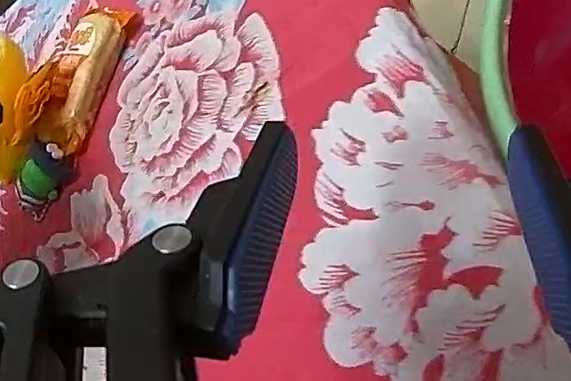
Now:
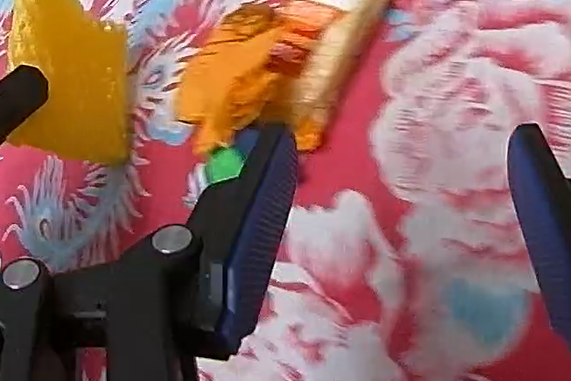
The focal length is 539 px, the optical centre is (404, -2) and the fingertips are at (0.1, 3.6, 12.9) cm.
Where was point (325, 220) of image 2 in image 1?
[87, 197]
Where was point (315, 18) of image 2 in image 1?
[71, 64]
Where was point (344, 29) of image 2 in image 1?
[85, 68]
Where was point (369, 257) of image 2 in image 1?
[107, 214]
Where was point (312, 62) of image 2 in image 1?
[70, 94]
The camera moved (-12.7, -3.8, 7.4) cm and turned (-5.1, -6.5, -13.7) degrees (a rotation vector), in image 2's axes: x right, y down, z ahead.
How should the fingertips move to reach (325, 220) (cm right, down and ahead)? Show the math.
In image 1: (87, 197)
Lens distortion: too large to triangulate
Depth ≈ 18.5 cm
Right of the camera ≈ -2.9 cm
Down from the camera ≈ 8.1 cm
From the fingertips = (right, down, depth) - fingertips = (-2.9, 8.1, 18.5) - (0.1, 3.6, 12.9) = (-3.0, 4.5, 5.6) cm
Between the fingers? no
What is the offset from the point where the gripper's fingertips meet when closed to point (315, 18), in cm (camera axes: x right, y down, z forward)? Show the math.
In image 1: (71, 64)
Lens distortion: too large to triangulate
Depth ≈ 21.7 cm
Right of the camera = (x - centre x) × depth / focal length = (315 - 404) × 21.7 / 539 = -3.6 cm
Down from the camera = (y - centre y) × depth / focal length = (18 - (-2)) × 21.7 / 539 = 0.8 cm
From the fingertips = (right, down, depth) - fingertips = (-3.6, 0.8, 21.7) - (0.1, 3.6, 12.9) = (-3.7, -2.8, 8.8) cm
Between the fingers? no
